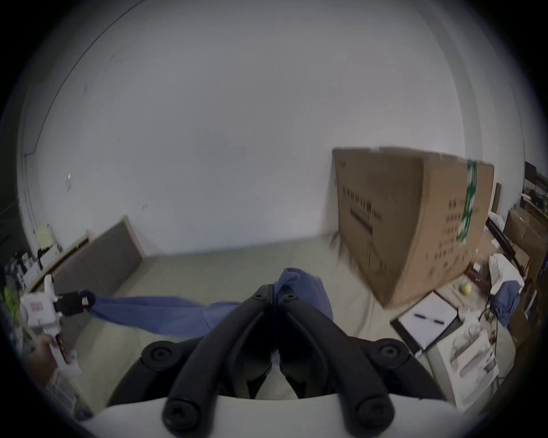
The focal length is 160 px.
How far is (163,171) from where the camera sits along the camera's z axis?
80.9 centimetres

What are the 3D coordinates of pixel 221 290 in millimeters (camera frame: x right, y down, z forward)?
(-230, 310, 644)

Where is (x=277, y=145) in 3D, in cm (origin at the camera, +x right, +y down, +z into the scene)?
(1.9, -37.8, 77.1)

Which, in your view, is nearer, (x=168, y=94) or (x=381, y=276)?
(x=381, y=276)

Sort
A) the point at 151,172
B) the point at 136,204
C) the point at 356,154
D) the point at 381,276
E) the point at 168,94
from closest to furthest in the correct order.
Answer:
the point at 381,276, the point at 356,154, the point at 168,94, the point at 151,172, the point at 136,204

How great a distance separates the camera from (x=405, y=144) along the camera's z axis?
0.732 metres

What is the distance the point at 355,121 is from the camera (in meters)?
0.705

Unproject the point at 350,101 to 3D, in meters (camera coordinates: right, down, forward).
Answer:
(0.409, -0.632, 0.659)

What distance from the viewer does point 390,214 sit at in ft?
1.264

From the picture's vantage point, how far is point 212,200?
88.9cm

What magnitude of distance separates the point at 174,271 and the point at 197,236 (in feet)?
0.897

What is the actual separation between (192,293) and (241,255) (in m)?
0.337

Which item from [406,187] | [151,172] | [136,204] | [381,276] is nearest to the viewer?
[406,187]

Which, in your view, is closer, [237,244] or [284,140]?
[284,140]

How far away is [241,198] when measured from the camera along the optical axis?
34.87 inches

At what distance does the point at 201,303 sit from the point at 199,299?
0.085 ft

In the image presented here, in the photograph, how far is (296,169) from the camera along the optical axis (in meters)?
0.824

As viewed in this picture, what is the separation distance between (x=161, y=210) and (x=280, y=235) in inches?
31.90

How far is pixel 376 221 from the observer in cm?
47.9

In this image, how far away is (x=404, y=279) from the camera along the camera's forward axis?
347 mm

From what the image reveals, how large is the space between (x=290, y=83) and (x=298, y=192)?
1.964 feet

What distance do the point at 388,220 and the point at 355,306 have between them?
0.304m
